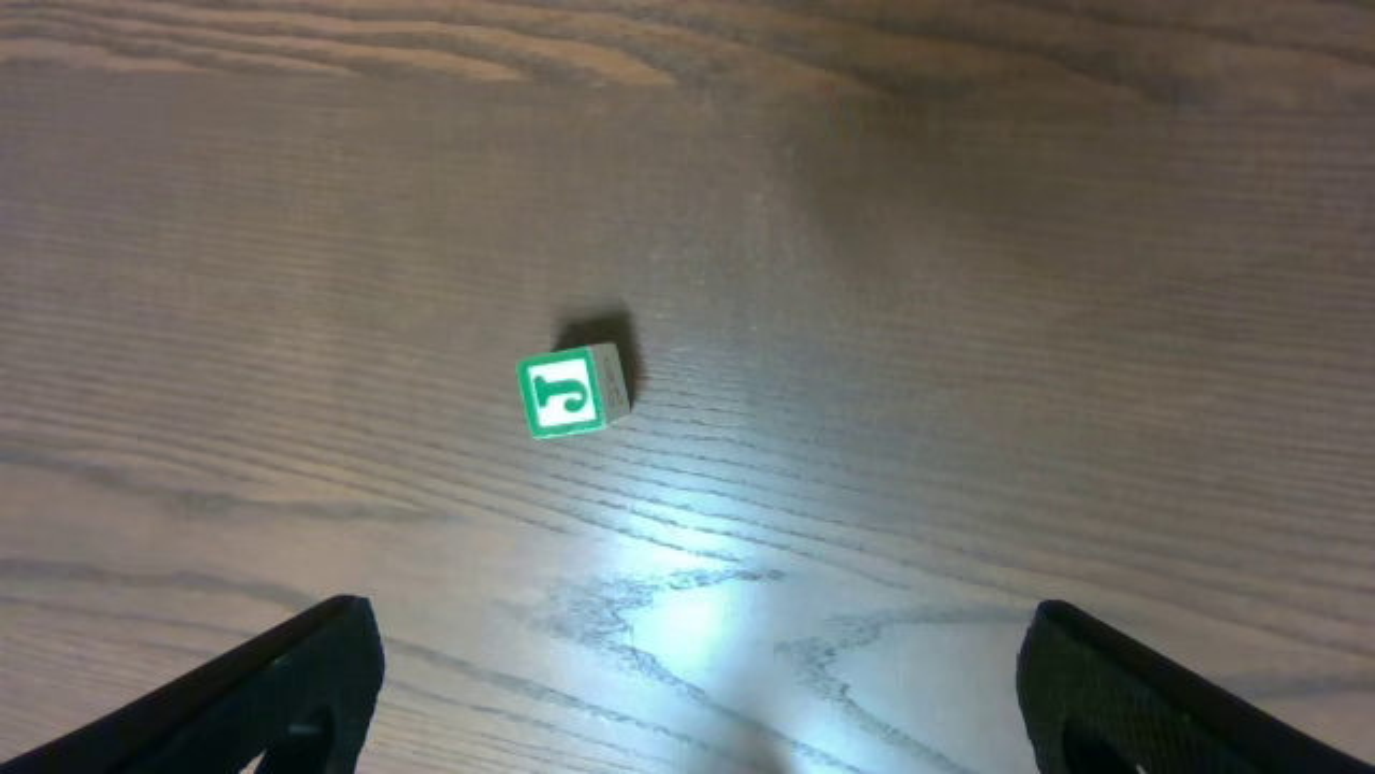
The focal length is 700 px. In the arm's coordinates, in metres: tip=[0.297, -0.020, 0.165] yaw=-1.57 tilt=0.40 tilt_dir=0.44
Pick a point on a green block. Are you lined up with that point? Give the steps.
Green block: pixel (574, 396)
Where the gripper would land: (773, 435)
Error right in the picture ~ -0.068 m
Error up in the picture ~ 0.016 m
Picture right, in the arm's axes = (cos(yaw), sin(yaw)) = (cos(-1.57), sin(-1.57)) = (0.001, -1.000)
Picture up, in the arm's axes = (-sin(yaw), cos(yaw)) = (1.000, 0.001)
Move = error right * picture right + error up * picture up = -0.068 * (0.001, -1.000) + 0.016 * (1.000, 0.001) = (0.016, 0.068) m
Target = tip + move = (0.297, -0.020) + (0.016, 0.068) = (0.313, 0.048) m
Distance to move = sqrt(0.016**2 + 0.068**2) = 0.070 m
Lined up (within 0.02 m)? 0.070 >= 0.02, so no
